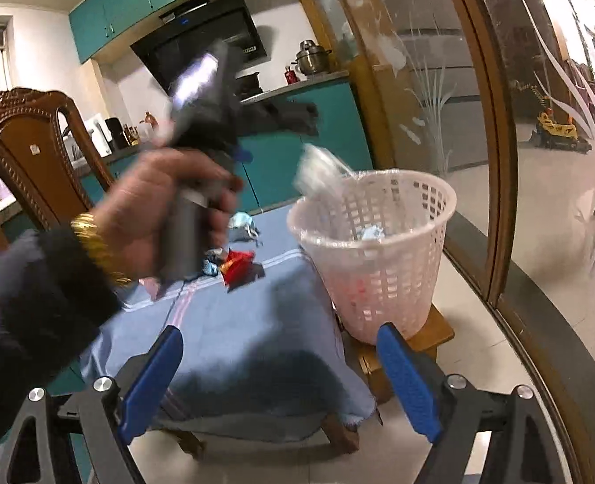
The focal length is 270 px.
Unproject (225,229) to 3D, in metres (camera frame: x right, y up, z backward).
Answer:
(-0.059, 0.011, -0.217)

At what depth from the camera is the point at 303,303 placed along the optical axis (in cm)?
33.6

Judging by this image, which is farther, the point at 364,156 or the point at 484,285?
the point at 364,156

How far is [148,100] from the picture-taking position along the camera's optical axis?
1897 mm

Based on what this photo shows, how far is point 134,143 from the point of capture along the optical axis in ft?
5.627

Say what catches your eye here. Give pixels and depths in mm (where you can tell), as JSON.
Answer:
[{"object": "light blue mask", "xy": [244, 224], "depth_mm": 538}, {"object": "blue cloth", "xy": [250, 321], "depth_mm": 332}, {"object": "pale pink lattice trash basket", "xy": [400, 251], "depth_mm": 321}, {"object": "red wrapper", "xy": [237, 266], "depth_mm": 411}, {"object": "carved wooden chair", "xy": [22, 145]}]

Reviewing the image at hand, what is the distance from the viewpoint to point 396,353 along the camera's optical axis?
9.7cm

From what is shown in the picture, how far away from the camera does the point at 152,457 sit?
20.25 inches

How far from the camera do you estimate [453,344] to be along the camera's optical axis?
24.82 inches

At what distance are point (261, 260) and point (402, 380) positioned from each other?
385mm

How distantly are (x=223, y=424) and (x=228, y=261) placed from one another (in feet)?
0.891

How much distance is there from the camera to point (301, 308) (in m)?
0.327

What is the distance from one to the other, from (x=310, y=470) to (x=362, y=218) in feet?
1.917

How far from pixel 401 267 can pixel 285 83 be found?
2.079 metres

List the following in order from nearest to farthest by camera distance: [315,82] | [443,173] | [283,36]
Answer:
[443,173]
[315,82]
[283,36]

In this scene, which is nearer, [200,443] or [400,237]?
[400,237]

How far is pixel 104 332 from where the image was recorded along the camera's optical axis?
1.233 ft

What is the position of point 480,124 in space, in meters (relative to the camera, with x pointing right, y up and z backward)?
(0.462, 0.299, -0.517)
